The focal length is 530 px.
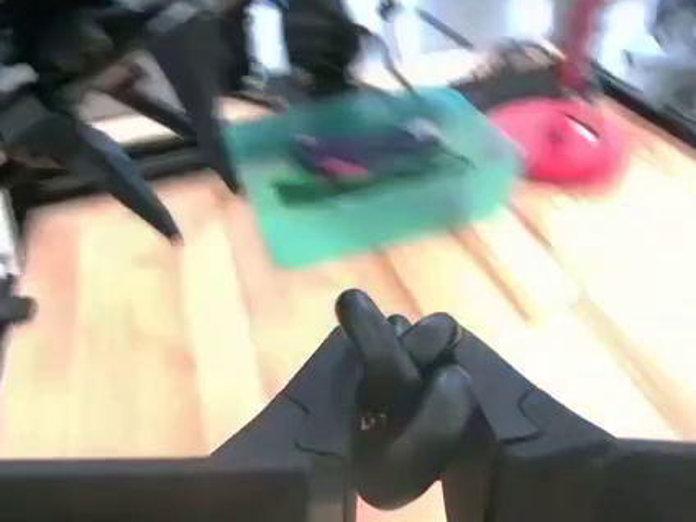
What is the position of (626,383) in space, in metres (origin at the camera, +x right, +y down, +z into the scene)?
(0.200, 0.088, 0.386)

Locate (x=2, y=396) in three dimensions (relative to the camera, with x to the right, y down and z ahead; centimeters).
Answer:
(-26.3, 10.3, 39.9)

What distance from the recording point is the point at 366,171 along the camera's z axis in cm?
57.4

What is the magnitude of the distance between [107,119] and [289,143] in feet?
0.995

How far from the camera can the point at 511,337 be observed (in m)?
0.421

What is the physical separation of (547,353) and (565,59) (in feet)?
0.973

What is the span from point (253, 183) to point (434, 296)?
247 millimetres

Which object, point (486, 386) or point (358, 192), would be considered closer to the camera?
point (486, 386)

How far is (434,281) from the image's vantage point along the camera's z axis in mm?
472

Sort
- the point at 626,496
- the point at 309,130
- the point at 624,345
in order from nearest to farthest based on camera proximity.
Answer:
the point at 626,496 → the point at 624,345 → the point at 309,130

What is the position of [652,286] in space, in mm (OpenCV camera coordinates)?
(258, 22, 457)

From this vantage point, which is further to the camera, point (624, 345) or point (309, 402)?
point (624, 345)

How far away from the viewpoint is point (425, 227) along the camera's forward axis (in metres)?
0.495

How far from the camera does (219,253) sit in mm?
511

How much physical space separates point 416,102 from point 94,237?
37.6cm

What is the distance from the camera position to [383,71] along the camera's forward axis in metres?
0.679

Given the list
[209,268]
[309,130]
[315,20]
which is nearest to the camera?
[209,268]

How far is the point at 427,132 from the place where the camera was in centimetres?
60.8

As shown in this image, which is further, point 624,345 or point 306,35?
point 306,35

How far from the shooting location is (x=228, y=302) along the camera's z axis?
463mm

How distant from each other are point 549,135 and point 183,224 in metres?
0.401

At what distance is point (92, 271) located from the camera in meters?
0.502

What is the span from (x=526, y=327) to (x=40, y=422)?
37.2 cm
